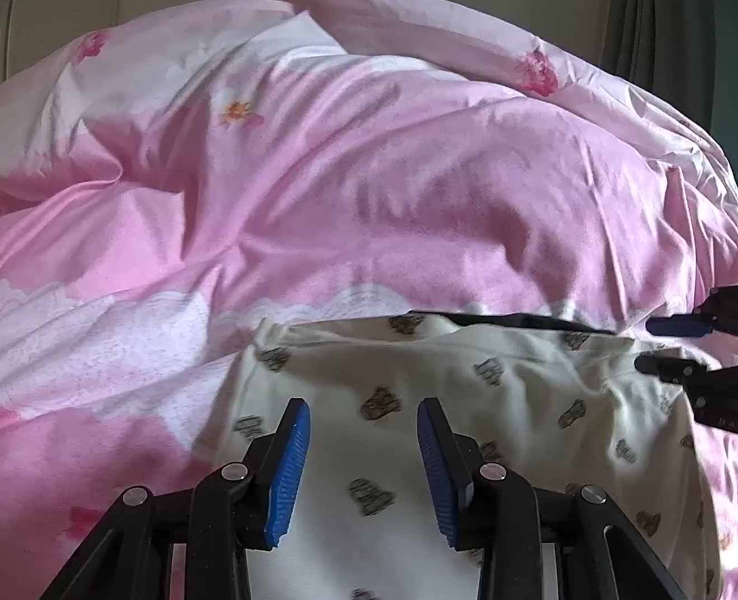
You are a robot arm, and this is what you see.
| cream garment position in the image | x=386, y=449 |
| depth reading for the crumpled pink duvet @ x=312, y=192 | 11.7 inches |
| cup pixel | can't see any cup |
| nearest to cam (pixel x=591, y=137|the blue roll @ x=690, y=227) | not in the image |
